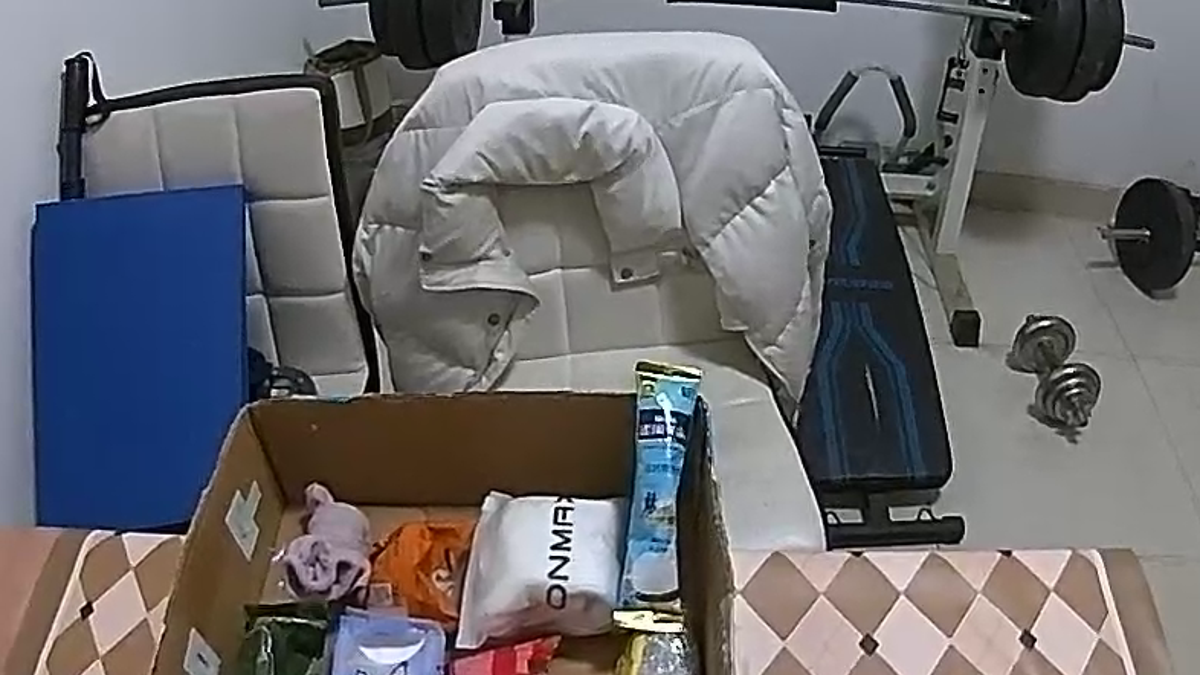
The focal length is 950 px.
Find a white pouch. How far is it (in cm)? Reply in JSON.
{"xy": [548, 553], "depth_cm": 57.8}
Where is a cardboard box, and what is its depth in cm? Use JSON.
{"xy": [396, 455], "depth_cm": 63.3}
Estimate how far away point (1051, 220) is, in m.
2.326
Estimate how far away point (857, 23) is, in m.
1.960
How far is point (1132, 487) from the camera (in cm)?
168.9
